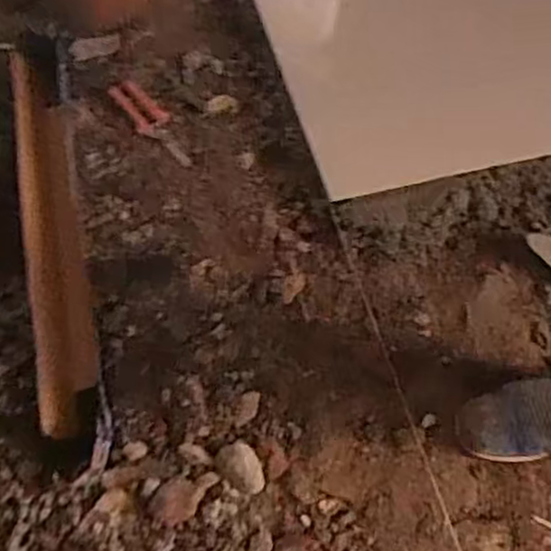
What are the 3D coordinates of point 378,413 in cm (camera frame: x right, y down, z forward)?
(13.1, 17.4, 90.3)

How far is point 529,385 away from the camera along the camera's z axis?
2.989 feet

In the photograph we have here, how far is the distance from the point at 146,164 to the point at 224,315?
297mm

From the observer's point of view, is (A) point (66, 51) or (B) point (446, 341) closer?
(B) point (446, 341)

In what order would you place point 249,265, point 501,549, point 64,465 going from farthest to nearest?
point 249,265
point 64,465
point 501,549

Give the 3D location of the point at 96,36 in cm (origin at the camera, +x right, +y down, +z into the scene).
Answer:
(-30.8, -41.1, 120.3)

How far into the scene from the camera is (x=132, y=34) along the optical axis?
1.20 m

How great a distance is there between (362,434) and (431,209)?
339 mm

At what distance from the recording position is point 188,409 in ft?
2.96

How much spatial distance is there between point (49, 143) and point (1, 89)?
14.1 cm

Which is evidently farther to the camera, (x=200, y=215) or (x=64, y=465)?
(x=200, y=215)

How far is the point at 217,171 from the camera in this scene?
1.10m

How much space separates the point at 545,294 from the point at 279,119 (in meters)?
0.48

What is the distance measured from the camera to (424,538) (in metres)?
0.83

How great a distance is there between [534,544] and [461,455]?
124 mm

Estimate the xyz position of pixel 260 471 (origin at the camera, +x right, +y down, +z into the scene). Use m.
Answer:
(-0.017, 0.234, 0.868)

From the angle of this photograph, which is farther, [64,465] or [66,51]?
[66,51]

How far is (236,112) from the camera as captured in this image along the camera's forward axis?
1.14 meters

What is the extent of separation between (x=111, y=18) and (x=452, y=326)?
0.77 metres

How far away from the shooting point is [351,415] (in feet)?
2.96

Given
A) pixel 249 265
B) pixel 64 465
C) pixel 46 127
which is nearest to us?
pixel 64 465

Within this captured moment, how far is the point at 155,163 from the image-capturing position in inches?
43.44

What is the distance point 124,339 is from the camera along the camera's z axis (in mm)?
945
